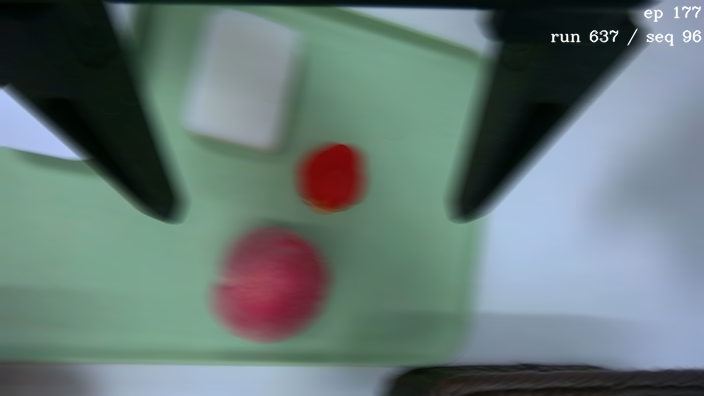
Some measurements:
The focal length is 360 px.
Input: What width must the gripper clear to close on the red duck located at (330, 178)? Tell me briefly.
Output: The true width of the red duck located at (330, 178) is 4.7 cm.
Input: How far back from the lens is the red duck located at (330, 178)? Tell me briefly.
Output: The distance between the lens and the red duck located at (330, 178) is 24.1 cm.
